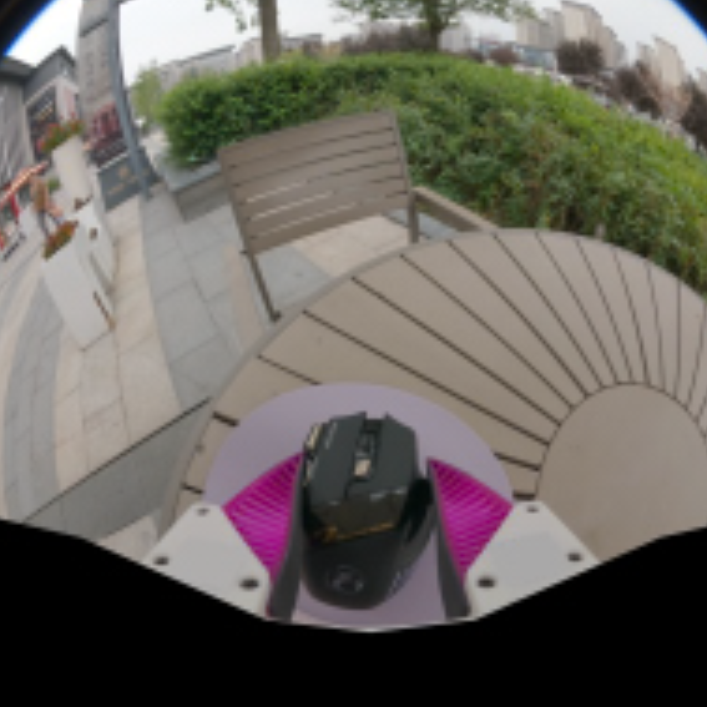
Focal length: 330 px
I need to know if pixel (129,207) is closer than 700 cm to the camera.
yes
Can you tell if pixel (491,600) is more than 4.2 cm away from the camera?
yes
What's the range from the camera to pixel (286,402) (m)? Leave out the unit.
0.273
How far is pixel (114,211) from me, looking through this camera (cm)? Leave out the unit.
327.6
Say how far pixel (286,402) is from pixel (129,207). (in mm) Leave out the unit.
4500
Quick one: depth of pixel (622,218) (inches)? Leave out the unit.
42.0
